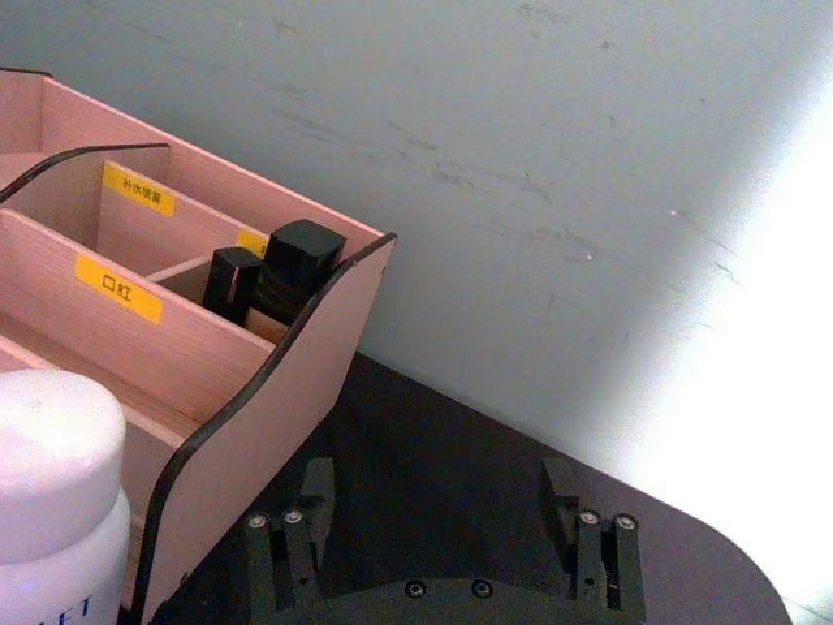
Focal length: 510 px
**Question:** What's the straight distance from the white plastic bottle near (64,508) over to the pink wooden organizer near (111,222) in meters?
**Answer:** 0.249 m

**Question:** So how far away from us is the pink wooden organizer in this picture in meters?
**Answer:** 0.305 m

